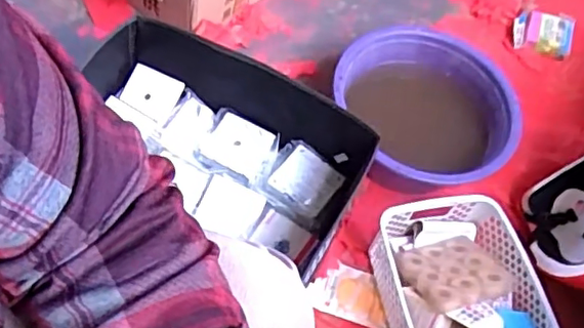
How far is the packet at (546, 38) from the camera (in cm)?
114.3
